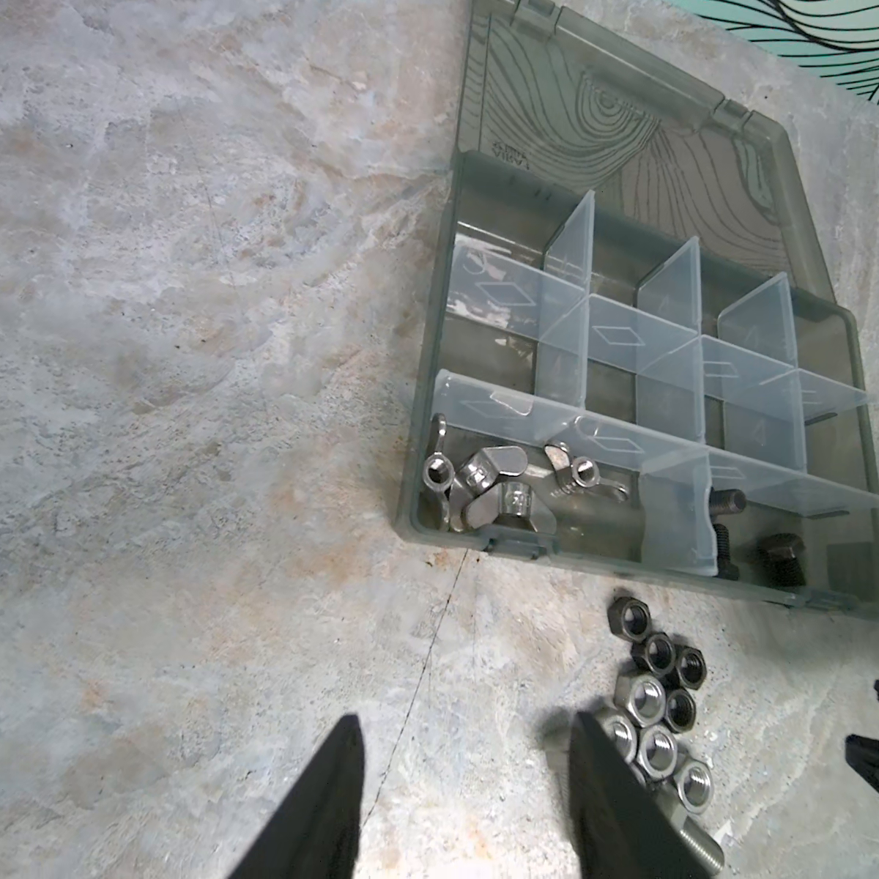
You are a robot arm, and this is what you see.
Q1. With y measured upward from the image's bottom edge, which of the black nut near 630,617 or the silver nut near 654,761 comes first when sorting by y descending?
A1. the black nut

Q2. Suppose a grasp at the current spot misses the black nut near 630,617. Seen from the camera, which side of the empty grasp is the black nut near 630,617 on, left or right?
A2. right

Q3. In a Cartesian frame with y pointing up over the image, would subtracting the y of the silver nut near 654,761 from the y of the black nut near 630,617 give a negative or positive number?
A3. positive

